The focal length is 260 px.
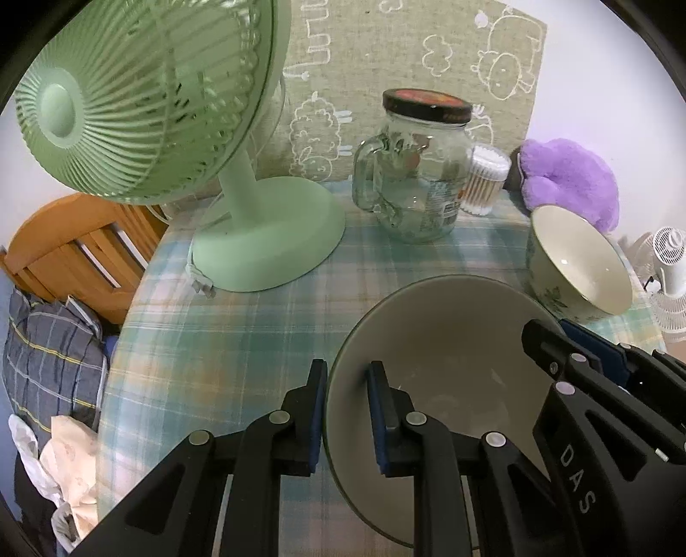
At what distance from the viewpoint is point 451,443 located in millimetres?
63

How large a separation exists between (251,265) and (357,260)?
9.8cm

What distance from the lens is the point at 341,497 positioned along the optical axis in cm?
13.3

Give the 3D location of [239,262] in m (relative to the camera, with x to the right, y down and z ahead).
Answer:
(-0.097, -0.034, 0.227)

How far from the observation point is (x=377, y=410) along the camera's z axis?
0.272 ft

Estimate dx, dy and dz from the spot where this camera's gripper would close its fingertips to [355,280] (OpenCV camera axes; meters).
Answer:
(0.009, -0.051, 0.099)

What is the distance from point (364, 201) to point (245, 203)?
0.372 feet

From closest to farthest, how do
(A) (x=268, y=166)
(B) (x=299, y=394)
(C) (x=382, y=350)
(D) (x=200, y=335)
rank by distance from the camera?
(B) (x=299, y=394)
(C) (x=382, y=350)
(D) (x=200, y=335)
(A) (x=268, y=166)

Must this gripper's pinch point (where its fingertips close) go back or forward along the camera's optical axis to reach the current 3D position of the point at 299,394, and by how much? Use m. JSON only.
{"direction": "back", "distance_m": 0.040}

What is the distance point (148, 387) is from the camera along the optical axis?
174mm

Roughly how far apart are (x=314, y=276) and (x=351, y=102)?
0.209 meters

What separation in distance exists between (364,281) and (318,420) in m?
0.157

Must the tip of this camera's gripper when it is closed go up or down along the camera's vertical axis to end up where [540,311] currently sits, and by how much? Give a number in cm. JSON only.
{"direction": "up", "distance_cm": 2.8}

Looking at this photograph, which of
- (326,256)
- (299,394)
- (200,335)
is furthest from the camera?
(326,256)

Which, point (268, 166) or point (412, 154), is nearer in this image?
point (412, 154)

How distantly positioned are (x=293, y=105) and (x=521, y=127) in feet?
0.978

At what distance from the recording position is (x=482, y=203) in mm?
266

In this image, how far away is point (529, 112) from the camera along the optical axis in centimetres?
21.9

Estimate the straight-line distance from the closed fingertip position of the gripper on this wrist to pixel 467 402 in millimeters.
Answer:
81

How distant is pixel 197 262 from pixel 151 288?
68 millimetres

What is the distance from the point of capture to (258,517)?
0.129ft

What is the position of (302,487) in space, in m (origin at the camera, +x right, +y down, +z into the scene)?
(-0.028, 0.123, 0.137)

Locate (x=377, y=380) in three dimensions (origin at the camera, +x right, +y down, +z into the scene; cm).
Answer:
(1.2, 3.1, 9.7)

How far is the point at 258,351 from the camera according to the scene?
0.194 meters

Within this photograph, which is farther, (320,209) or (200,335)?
(320,209)

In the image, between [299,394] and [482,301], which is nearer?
[299,394]

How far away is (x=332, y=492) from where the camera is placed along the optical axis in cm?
13.5
